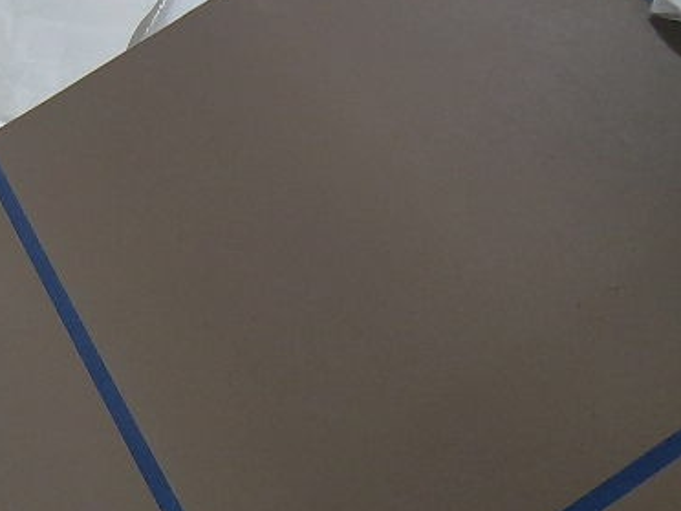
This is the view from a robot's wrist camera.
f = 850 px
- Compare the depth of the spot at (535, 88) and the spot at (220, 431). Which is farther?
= spot at (535, 88)
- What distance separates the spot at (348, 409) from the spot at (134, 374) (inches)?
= 4.9
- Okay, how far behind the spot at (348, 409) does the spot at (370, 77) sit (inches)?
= 3.6
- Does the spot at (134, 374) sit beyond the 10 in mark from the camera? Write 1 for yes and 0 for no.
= 1
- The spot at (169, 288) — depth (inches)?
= 19.5
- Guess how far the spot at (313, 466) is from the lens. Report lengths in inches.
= 17.3
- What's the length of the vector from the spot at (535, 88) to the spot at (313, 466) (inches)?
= 10.2
